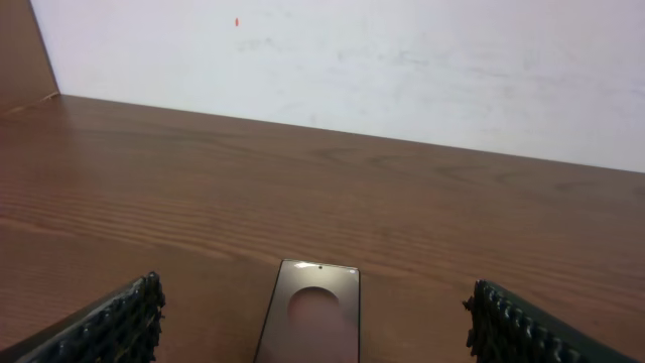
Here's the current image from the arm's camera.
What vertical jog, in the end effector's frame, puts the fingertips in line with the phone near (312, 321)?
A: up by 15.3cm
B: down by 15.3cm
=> B
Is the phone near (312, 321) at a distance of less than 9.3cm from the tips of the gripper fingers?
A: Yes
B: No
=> B
